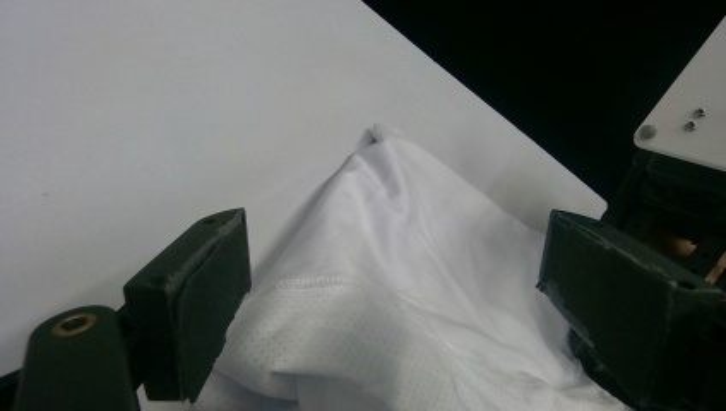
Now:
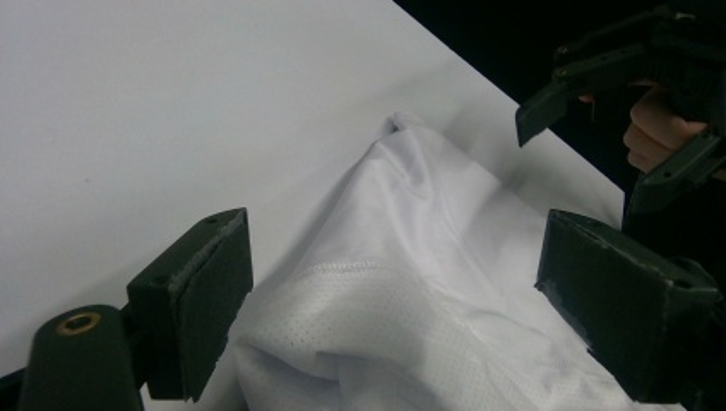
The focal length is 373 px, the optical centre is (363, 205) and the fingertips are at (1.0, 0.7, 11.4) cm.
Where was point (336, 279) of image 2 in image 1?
[297, 295]
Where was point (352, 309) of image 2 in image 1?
[311, 326]
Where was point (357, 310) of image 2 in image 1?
[316, 328]
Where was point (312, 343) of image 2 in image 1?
[265, 362]
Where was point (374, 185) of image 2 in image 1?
[347, 198]
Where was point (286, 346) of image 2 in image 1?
[239, 366]
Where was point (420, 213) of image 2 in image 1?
[395, 226]
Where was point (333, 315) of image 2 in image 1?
[290, 333]
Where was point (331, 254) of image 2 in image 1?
[295, 269]
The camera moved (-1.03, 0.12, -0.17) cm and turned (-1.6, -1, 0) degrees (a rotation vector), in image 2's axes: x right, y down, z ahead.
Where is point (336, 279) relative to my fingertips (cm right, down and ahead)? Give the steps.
Same point in image 1: (297, 295)
Lens distortion: small
Without the rotation = (297, 295) rotated by (1.6, 1, 0) degrees = (304, 284)
Parallax in x = 304 - 336 = -32 px
Pixels from centre = 304 - 363 = -59 px
Depth = (focal length * move right - pixels from centre * move ahead) / parallax = (373 * (-1.03) - (-59) * (-0.17)) / (-32) = (-384.19 - 10.03) / (-32) = -394.22 / (-32) = 12.3 cm
Right of the camera = (x - centre x) * depth / focal length = (336 - 363) * 12.3 / 373 = -0.9 cm
Down from the camera = (y - centre y) * depth / focal length = (279 - 205) * 12.3 / 373 = 2.4 cm
From the fingertips = (right, down, depth) - fingertips = (-0.9, 2.4, 12.3) - (1.0, 0.7, 11.4) = (-1.9, 1.7, 0.9) cm
Would the fingertips close on that exact spot? no
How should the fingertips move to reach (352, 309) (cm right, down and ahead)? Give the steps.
Same point in image 1: (311, 326)
Lens distortion: small
Without the rotation = (311, 326) rotated by (1.6, 1, 0) degrees = (318, 314)
Parallax in x = 318 - 352 = -34 px
Pixels from centre = 318 - 363 = -45 px
Depth = (focal length * move right - pixels from centre * move ahead) / parallax = (373 * (-1.03) - (-45) * (-0.17)) / (-34) = (-384.19 - 7.65) / (-34) = -391.84 / (-34) = 11.5 cm
Right of the camera = (x - centre x) * depth / focal length = (352 - 363) * 11.5 / 373 = -0.3 cm
Down from the camera = (y - centre y) * depth / focal length = (309 - 205) * 11.5 / 373 = 3.2 cm
From the fingertips = (right, down, depth) - fingertips = (-0.3, 3.2, 11.5) - (1.0, 0.7, 11.4) = (-1.3, 2.5, 0.1) cm
Would the fingertips close on that exact spot? no
